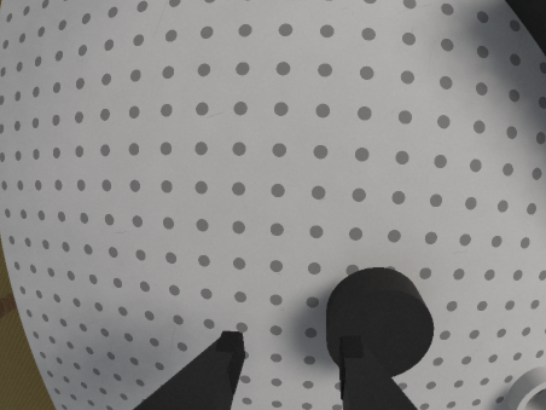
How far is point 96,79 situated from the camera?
0.195 meters

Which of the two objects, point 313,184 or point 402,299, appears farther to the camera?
point 313,184

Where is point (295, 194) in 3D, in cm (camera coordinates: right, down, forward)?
(1.2, -0.6, 19.2)

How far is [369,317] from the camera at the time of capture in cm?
16.9

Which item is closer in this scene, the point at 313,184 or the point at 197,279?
the point at 313,184

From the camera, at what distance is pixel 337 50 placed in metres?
0.172

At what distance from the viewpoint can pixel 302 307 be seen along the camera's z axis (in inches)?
8.11

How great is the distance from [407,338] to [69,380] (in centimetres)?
29.8

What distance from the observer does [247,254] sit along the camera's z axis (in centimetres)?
20.4

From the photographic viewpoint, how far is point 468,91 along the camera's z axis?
0.165 m

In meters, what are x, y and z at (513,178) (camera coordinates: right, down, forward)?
(0.143, -0.018, 0.170)

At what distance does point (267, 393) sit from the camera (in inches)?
8.86

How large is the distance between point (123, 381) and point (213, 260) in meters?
0.148

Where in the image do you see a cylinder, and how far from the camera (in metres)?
(381, 318), 0.168 metres

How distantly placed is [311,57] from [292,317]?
0.155 m

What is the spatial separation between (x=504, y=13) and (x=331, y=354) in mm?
227

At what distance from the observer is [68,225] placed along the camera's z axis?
220mm
